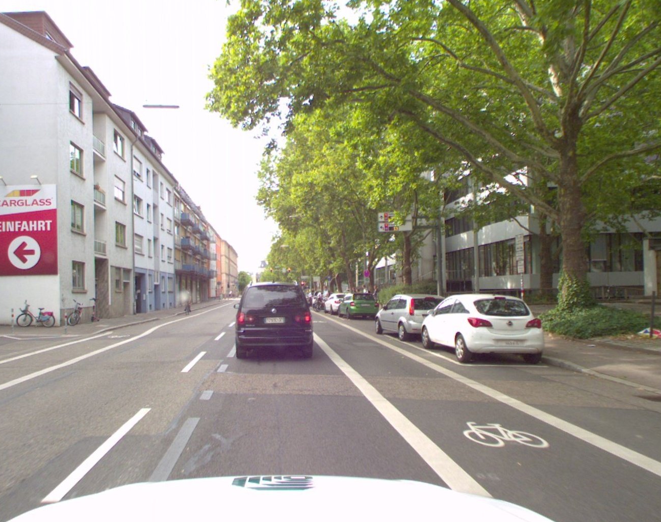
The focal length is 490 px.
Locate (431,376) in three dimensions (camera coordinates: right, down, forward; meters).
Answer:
(1.70, 2.03, 8.93)

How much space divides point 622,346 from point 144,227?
105 feet

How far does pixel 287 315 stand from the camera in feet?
33.6

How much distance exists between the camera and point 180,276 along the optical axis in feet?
169

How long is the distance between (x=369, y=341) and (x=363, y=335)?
7.02ft

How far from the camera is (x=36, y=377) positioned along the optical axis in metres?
8.36

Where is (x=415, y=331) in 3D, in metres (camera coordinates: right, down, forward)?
(2.40, 2.10, 15.12)

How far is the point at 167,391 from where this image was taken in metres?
7.14

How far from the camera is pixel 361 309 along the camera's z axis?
26.7m

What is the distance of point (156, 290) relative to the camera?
41147mm

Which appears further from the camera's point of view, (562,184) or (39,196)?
(39,196)

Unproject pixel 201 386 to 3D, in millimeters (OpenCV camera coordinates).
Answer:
(-2087, 1967, 7564)

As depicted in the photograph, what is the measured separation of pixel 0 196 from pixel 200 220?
48.1 m

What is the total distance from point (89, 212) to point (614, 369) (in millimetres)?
23661

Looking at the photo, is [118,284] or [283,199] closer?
[118,284]

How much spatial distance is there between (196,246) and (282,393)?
183 feet

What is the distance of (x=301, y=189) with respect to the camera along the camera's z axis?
29.4 m

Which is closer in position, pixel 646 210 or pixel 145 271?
pixel 145 271

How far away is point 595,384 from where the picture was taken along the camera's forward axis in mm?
8854

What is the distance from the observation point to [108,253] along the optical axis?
27582 mm

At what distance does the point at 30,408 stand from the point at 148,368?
10.6 ft

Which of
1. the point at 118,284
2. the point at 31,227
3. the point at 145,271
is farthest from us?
the point at 145,271

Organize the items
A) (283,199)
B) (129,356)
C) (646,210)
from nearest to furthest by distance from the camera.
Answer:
(129,356)
(646,210)
(283,199)
